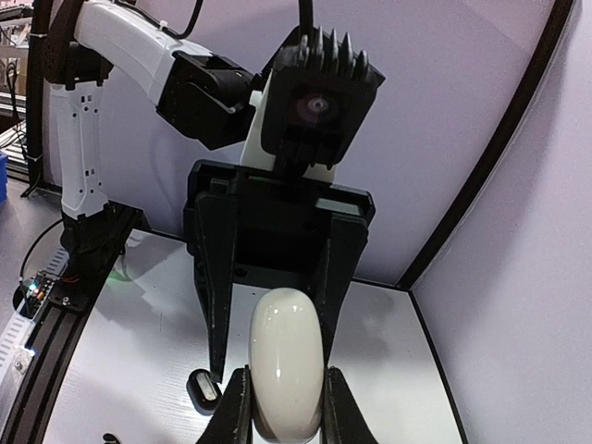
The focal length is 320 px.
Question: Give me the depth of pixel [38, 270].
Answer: about 45.4 cm

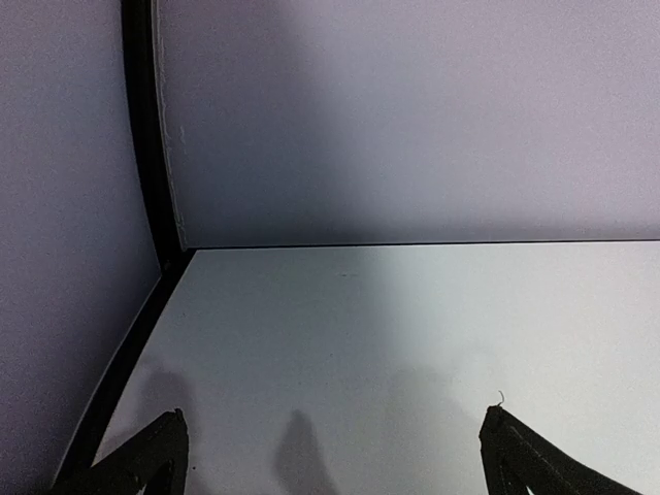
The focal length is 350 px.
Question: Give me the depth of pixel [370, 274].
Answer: about 41.4 cm

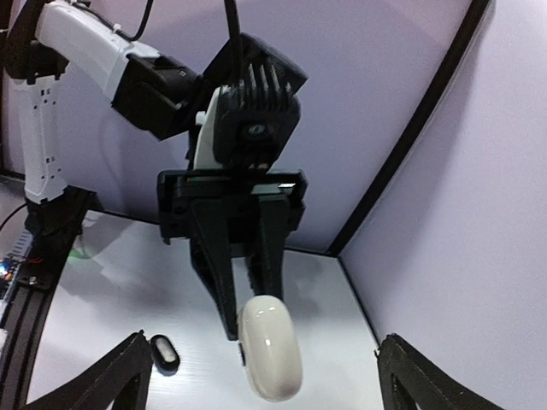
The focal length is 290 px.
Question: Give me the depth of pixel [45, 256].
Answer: about 44.7 cm

